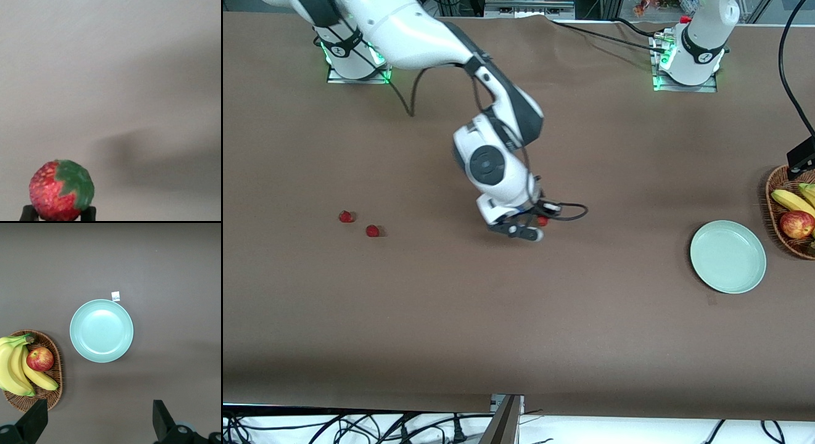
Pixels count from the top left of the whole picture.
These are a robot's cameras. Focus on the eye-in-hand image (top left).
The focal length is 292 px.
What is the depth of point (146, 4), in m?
0.18
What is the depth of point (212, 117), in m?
0.19
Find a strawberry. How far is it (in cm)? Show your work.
Position in the image: (61, 192)
Edges: (37, 213), (84, 168)
Apparent size = sqrt((84 - 37)**2 + (213 - 168)**2) = 65 px
Actual size ~ 3.4 cm
Distance = focal length * actual size / apparent size = 292 * 3.4 / 65 = 15.3 cm
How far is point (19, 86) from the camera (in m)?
0.23
